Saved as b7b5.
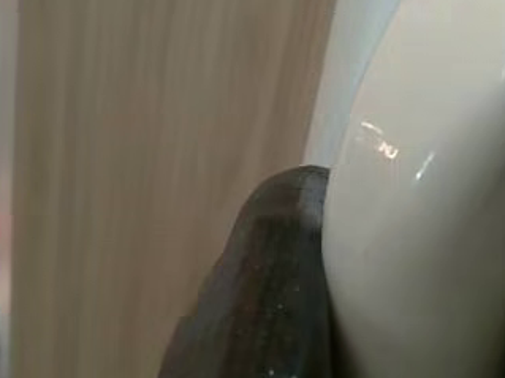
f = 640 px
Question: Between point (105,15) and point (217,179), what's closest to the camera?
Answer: point (105,15)

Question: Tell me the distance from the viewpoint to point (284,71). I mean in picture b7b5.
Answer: 37.8 in

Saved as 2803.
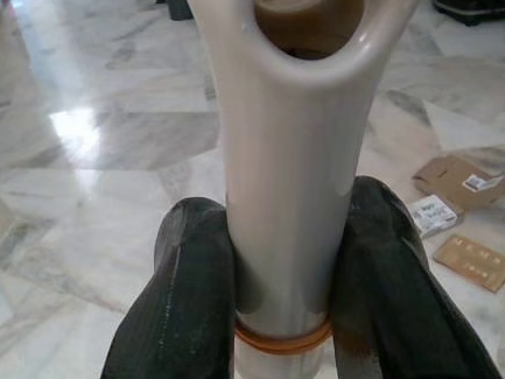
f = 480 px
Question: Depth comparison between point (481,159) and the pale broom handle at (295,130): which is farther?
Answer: point (481,159)

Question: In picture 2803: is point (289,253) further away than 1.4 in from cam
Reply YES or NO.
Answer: YES

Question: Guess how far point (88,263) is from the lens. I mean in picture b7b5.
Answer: 38.7 in

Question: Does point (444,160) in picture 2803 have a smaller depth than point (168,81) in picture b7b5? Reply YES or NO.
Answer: NO

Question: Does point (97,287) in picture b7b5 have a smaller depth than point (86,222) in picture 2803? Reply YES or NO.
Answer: YES

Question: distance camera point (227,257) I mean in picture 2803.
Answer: 3.1 in

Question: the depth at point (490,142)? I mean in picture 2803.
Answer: 49.5 in

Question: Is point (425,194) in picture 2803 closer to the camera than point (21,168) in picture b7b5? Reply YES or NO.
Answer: NO

